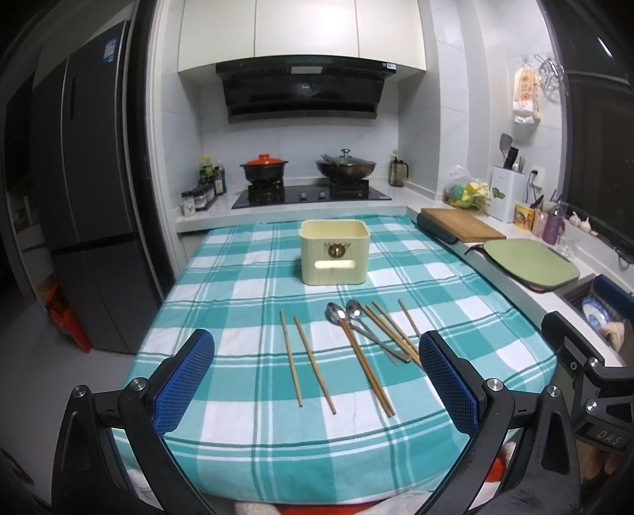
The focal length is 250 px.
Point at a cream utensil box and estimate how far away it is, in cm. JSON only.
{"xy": [335, 247], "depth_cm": 54.7}
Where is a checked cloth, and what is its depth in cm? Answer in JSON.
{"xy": [243, 440], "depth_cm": 25.3}
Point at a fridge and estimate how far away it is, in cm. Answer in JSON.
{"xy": [117, 274], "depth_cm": 91.5}
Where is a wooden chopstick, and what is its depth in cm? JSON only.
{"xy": [298, 324], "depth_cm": 47.2}
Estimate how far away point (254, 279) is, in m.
0.624
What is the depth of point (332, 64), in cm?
87.5
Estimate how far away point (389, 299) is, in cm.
53.6
